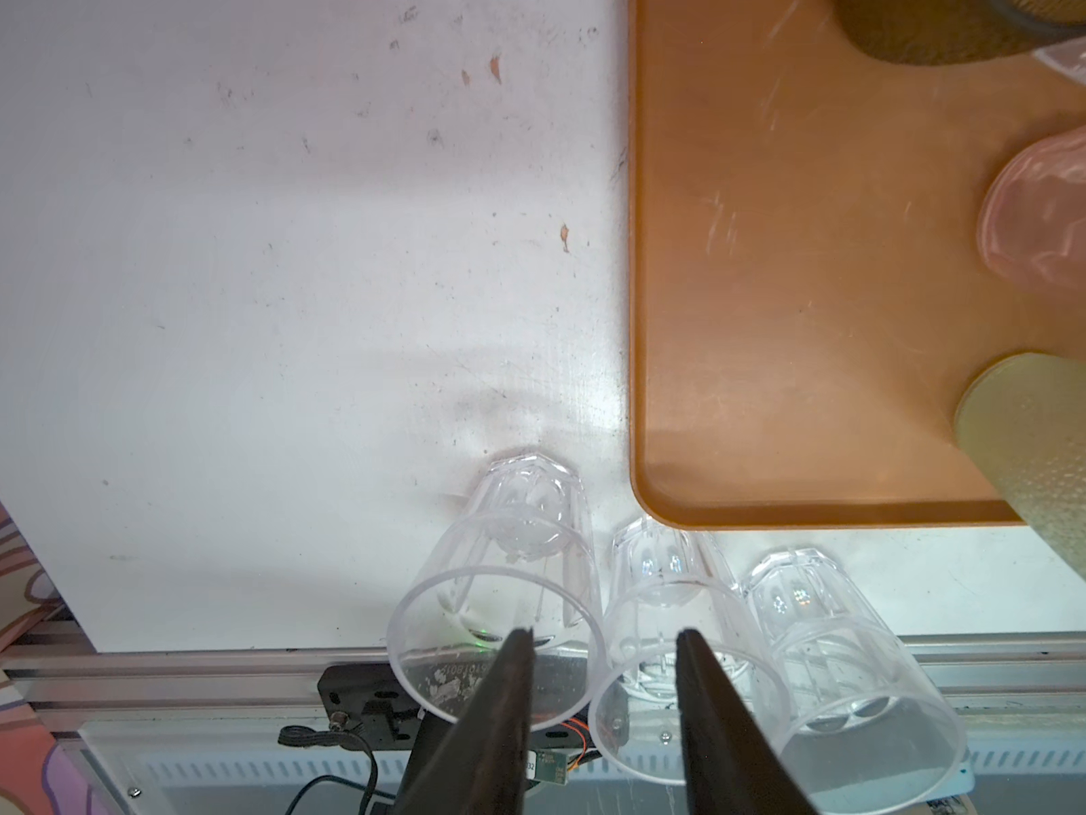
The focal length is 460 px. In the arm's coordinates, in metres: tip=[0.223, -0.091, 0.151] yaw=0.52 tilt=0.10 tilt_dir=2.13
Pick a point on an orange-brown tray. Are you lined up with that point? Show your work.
Orange-brown tray: pixel (824, 312)
Spot straight below the gripper: (598, 397)
Offset right in the picture ≈ 0.104 m
Offset up in the picture ≈ 0.041 m
Picture right, in the arm's axes = (cos(yaw), sin(yaw)) = (cos(0.52), sin(0.52)) = (0.868, 0.497)
Picture up, in the arm's axes = (-sin(yaw), cos(yaw)) = (-0.497, 0.868)
Move = offset right × picture right + offset up × picture up = 0.104 × (0.868, 0.497) + 0.041 × (-0.497, 0.868) = (0.070, 0.087) m
Goal = tip + move = (0.223, -0.091) + (0.070, 0.087) = (0.293, -0.004) m
Distance to move = √(0.070² + 0.087²) = 0.112 m
Lined up (within 0.02 m)? 0.112 ≥ 0.02, so no
